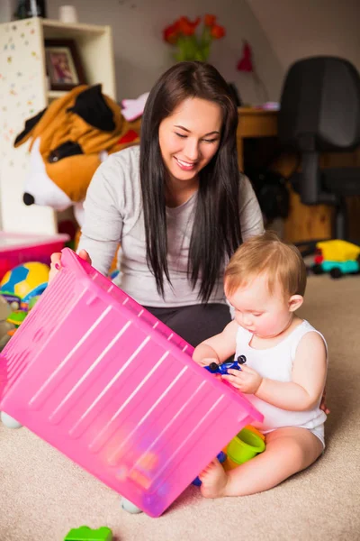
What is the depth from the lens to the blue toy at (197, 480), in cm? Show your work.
Edges: (225, 454), (195, 486)
Actual size parallel to the image plane ≈ 7.4 cm
Size in the image = √((225 - 195)² + (486 - 454)²) = 44 px
Focal length ≈ 600 px
Distance from the camera = focal length · actual size / size in the image = 600 · 7.4 / 44 = 100.9 cm
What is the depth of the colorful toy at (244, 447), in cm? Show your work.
Edges: (224, 465), (265, 438)
Actual size parallel to the image plane ≈ 8.2 cm
Size in the image = √((265 - 224)² + (465 - 438)²) = 49 px
Distance from the camera = focal length · actual size / size in the image = 600 · 8.2 / 49 = 100.4 cm
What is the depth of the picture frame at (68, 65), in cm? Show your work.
Edges: (65, 39), (65, 91)
Actual size parallel to the image plane ≈ 20.5 cm
Size in the image = 91 - 39 = 52 px
Distance from the camera = focal length · actual size / size in the image = 600 · 20.5 / 52 = 236.5 cm
